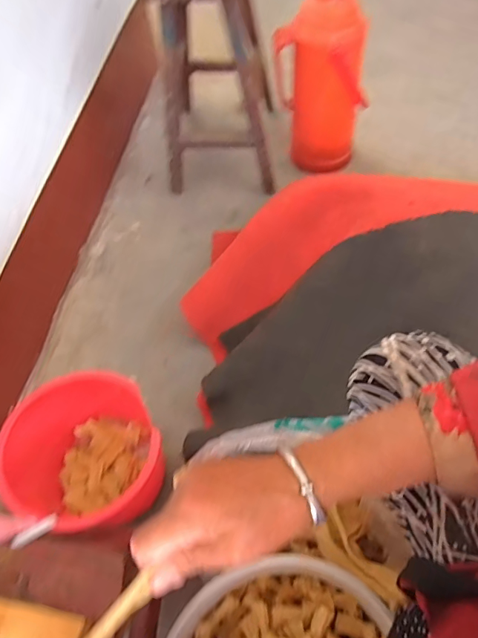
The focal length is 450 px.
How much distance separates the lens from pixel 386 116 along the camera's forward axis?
1.24m

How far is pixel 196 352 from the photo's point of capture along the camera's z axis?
0.93 metres

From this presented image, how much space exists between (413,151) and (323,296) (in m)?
0.67

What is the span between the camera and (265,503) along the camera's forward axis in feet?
0.86

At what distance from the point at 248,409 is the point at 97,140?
0.77 metres

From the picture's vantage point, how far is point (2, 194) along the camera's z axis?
933 mm

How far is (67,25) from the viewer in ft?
3.56

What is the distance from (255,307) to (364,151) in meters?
0.60

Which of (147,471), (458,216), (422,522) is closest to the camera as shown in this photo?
(422,522)

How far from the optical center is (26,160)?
3.167 ft

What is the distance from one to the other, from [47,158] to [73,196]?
0.16 metres

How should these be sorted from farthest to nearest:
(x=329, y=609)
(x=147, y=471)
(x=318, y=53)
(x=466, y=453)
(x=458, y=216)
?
(x=318, y=53)
(x=458, y=216)
(x=147, y=471)
(x=329, y=609)
(x=466, y=453)

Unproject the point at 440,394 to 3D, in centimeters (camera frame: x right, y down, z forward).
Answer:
(13.9, 5.4, 29.4)

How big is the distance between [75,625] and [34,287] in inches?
36.02

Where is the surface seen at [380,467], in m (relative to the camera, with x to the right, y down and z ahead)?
(0.095, 0.101, 0.281)

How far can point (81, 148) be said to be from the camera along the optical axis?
116.6cm

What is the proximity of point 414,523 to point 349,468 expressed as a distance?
6.69 inches

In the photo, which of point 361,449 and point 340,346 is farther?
point 340,346

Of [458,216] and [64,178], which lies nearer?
[458,216]

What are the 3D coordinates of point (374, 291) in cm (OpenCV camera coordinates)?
(23.0, -3.8, 75.2)

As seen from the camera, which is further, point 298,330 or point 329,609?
point 298,330

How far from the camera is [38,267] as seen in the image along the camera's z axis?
110.6 centimetres

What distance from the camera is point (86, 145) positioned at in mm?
1171
